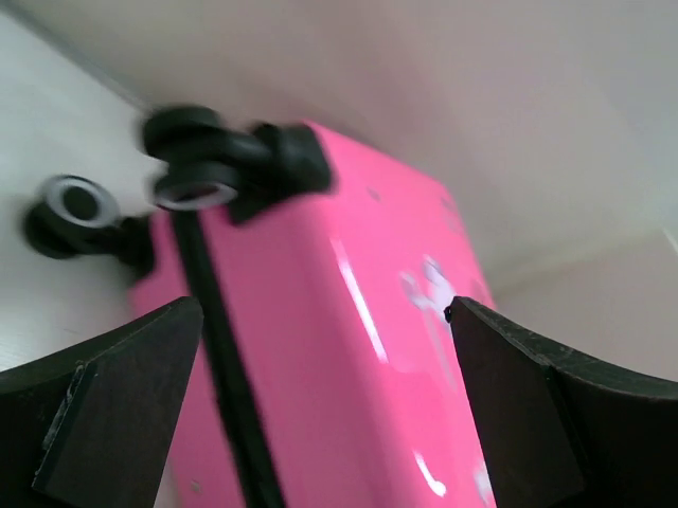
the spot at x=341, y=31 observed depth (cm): 44.1
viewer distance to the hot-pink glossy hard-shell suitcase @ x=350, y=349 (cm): 25.5
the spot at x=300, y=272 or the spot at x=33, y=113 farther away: spot at x=33, y=113
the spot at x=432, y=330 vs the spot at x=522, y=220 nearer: spot at x=432, y=330
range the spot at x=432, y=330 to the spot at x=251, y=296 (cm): 14.4
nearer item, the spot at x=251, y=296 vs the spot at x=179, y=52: spot at x=251, y=296
